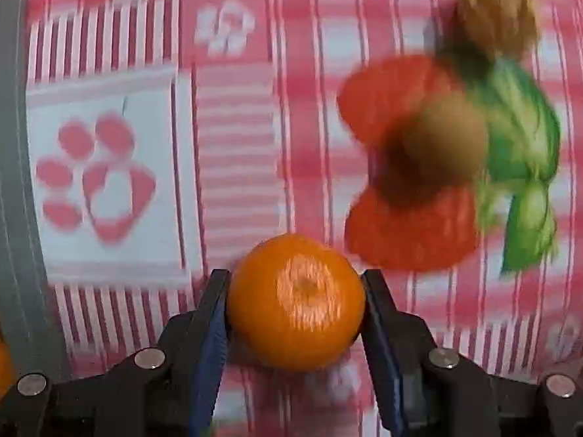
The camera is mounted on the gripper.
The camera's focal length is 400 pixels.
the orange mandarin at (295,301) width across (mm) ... 38
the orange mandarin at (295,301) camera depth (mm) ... 100
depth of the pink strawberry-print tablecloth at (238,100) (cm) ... 12.3
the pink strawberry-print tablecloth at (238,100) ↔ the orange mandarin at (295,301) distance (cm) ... 6.3
